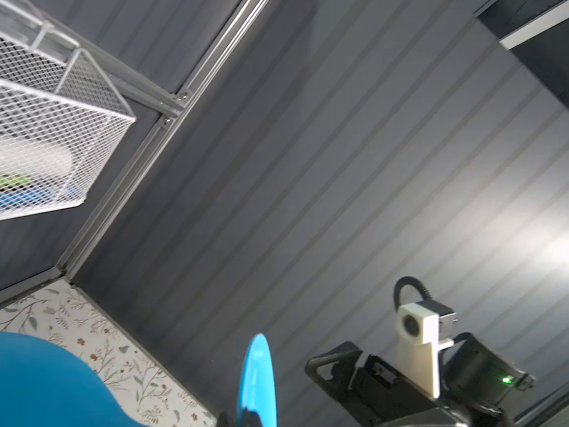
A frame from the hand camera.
Query: What distance is point x=137, y=30 from the camera at? I need it in cm.
Result: 44.6 cm
Query: Distance to point x=439, y=70 exceeds distance to point x=17, y=91 by how much? I need it in cm.
Result: 52.9 cm
Query: does point x=362, y=290 sit closer to the lens than point x=431, y=356 does
Result: no
Query: How far does the camera sit from point x=273, y=239? I need it in cm.
Result: 74.8 cm
Query: Estimate the true distance between point x=431, y=356 and point x=316, y=88. I need it in cm.
Result: 52.6 cm
Query: What's the camera's distance to point x=316, y=88? I need it in cm.
Result: 71.1 cm
